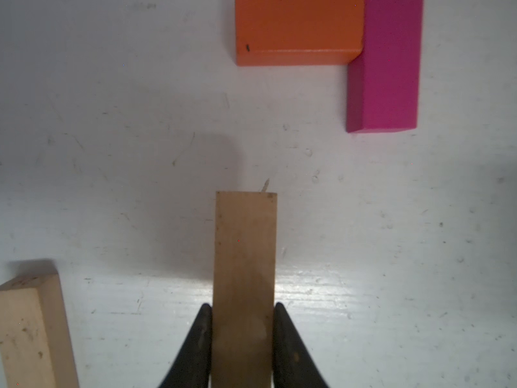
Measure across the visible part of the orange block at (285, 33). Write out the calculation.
Physical size ≈ 5.9 cm
Opposite edges: (236, 33), (363, 33)
Size in pixels = 363 - 236 = 127 px
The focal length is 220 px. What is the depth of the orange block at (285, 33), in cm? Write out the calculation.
Distance = focal length × physical size / size in pixels = 220 × 5.9 / 127 = 10.2 cm
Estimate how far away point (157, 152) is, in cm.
11.8
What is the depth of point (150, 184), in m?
0.119
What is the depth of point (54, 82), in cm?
11.2
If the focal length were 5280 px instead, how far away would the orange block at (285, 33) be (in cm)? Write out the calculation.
Distance = focal length × physical size / size in pixels = 5280 × 5.9 / 127 = 245.3 cm
